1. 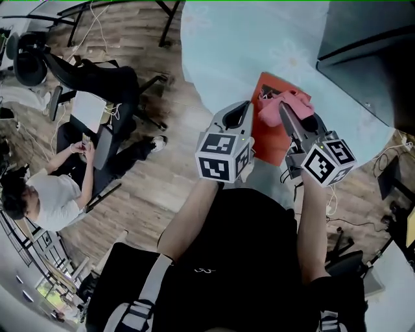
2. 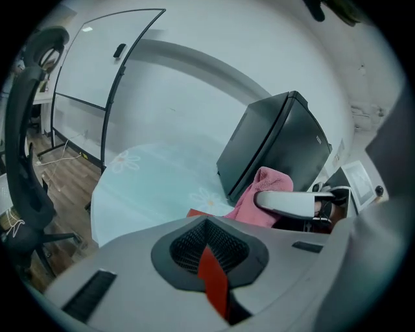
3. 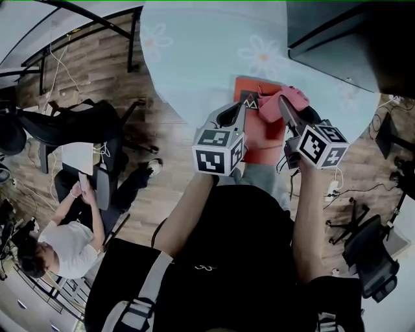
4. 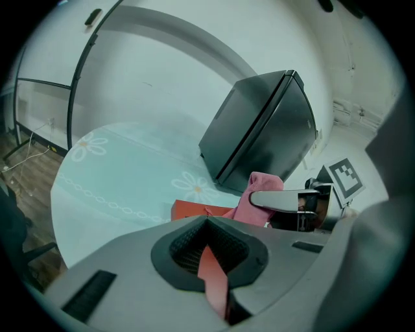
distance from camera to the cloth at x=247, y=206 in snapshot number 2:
4.6 inches.
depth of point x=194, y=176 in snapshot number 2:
17.3 inches.
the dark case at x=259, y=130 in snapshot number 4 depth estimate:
9.8 inches.
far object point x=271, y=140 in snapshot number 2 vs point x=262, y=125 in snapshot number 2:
Point x=262, y=125 in snapshot number 2.
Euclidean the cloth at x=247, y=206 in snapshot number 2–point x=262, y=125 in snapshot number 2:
13.2 inches.
